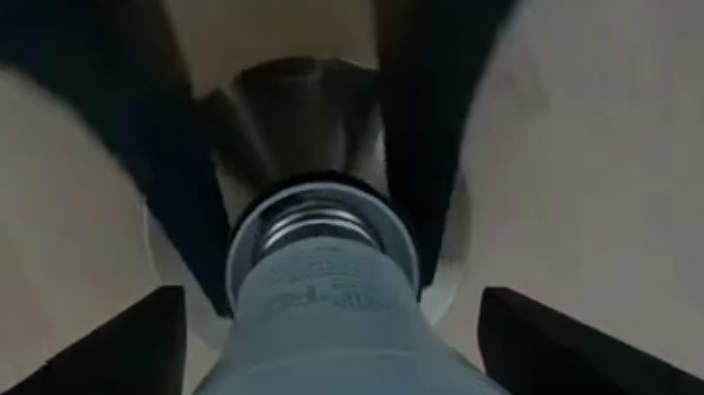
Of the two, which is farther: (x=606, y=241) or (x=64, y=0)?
(x=606, y=241)

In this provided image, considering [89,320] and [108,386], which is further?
[89,320]

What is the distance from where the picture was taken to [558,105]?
19.6cm

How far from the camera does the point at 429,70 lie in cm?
10.8

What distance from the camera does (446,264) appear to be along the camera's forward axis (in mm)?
198

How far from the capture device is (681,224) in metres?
0.205

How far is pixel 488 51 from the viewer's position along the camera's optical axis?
10.8 cm

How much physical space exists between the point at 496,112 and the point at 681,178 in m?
0.061

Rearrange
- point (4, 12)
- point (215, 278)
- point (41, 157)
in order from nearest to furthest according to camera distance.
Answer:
point (4, 12)
point (215, 278)
point (41, 157)

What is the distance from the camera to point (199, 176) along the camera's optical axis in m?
0.117

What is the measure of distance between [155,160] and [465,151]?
4.31 inches

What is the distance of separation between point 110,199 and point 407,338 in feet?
0.446

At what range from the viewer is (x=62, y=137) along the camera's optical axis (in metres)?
0.180

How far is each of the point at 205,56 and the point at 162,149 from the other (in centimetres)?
8.0

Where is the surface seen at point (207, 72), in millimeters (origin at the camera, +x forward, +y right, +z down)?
(183, -43, -37)

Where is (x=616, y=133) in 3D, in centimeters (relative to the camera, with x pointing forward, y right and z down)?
(19.9, 7.9, -1.9)

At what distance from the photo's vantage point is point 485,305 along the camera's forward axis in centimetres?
10.9

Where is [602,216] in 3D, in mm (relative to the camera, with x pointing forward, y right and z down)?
(202, 76, 6)

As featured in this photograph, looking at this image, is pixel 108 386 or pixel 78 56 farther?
pixel 78 56

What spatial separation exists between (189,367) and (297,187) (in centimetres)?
10.4

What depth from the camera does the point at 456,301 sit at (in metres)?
0.200

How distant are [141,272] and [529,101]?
12.9cm

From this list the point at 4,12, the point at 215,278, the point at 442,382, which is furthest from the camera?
the point at 215,278
